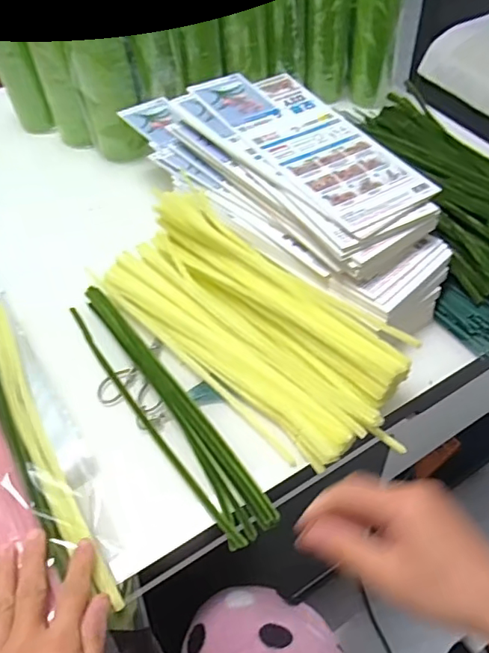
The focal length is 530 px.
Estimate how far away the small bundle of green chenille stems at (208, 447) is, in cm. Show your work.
Opposite edges: (85, 295), (258, 535)
Actual size ≈ 25.3 cm
Apparent size = √((258 − 85)² + (535 − 295)²) = 296 px
Depth = focal length × actual size / apparent size = 530 × 25.3 / 296 = 45.3 cm
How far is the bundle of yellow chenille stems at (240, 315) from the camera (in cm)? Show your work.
Opposite edges: (117, 259), (405, 451)
Actual size ≈ 31.5 cm
Apparent size = √((405 − 117)² + (451 − 259)²) = 346 px
Depth = focal length × actual size / apparent size = 530 × 31.5 / 346 = 48.3 cm
